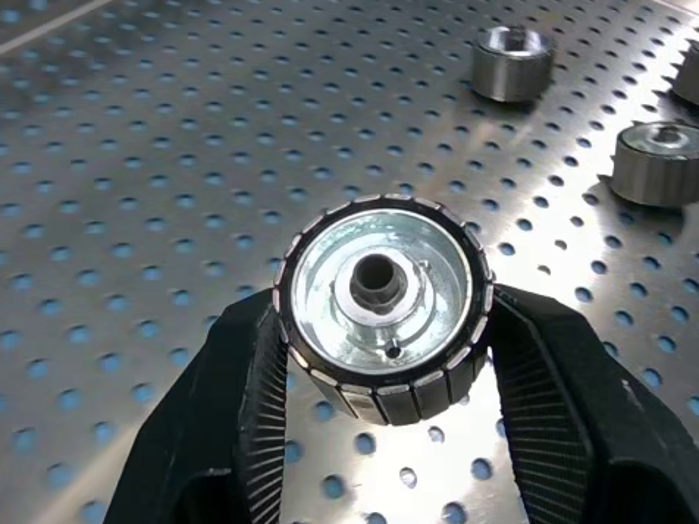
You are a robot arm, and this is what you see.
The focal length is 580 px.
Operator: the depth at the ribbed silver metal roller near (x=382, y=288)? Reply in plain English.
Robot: Roughly 3.7 inches from the viewpoint.
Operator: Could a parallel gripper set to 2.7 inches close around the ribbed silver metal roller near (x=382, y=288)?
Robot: Yes.
